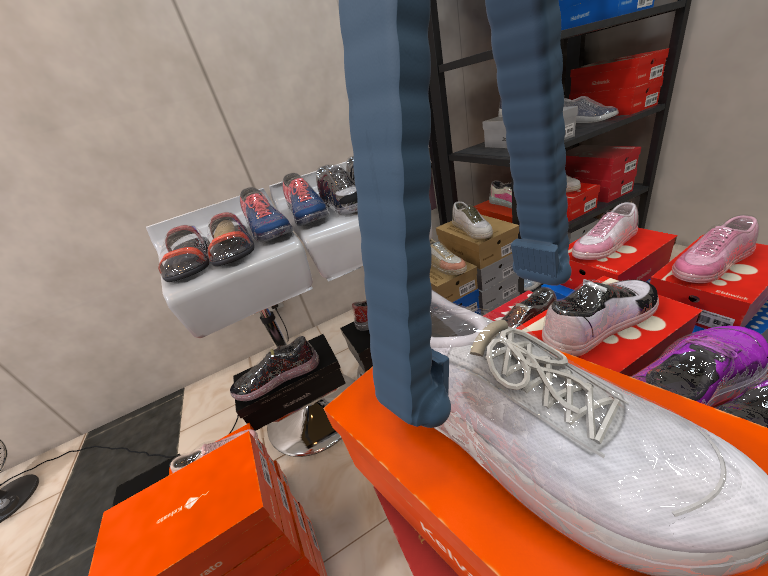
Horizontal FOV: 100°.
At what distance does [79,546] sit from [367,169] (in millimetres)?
1688

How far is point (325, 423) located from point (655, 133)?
205.6 centimetres

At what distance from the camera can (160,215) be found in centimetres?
135.8

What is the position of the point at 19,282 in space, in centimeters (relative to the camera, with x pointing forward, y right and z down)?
(124.5, -140.0, -2.1)

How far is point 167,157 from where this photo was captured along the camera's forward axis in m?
1.29

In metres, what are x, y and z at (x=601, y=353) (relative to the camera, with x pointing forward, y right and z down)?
(0.629, 0.422, 0.127)

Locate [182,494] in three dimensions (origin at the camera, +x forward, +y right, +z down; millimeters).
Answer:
(674, -419, 430)

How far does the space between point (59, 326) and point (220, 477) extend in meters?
1.23

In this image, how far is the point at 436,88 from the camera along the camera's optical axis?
4.951 feet

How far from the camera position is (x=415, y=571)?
322 mm

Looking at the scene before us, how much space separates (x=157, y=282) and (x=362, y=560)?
1.35 m

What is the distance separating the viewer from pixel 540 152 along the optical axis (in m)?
0.22

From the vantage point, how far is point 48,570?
41.71 inches

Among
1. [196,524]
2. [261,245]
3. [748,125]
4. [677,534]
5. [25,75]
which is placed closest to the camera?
[677,534]

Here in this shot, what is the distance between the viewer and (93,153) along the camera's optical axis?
1195mm

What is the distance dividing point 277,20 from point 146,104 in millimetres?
598

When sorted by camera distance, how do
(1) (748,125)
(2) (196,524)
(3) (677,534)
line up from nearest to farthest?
(3) (677,534) → (2) (196,524) → (1) (748,125)

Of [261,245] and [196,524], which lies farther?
[261,245]

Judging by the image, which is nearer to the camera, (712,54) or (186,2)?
(186,2)

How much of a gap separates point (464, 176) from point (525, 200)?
5.995 feet

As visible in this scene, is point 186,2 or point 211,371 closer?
point 186,2

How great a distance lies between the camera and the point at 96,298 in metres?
1.37

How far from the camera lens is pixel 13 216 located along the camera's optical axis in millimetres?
1167
